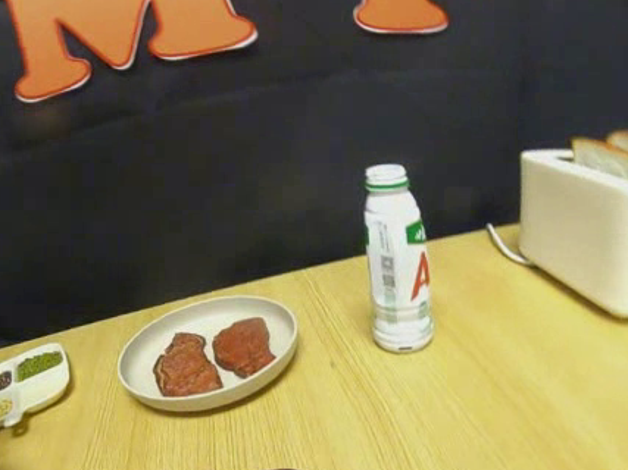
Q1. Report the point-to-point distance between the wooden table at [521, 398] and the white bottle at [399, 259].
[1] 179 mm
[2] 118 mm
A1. 1

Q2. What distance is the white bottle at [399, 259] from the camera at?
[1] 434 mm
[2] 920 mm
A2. 1

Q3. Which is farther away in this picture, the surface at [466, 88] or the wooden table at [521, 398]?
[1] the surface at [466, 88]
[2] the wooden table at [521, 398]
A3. 1

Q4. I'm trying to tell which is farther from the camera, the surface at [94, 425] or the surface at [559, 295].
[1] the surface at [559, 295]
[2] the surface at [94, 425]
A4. 1

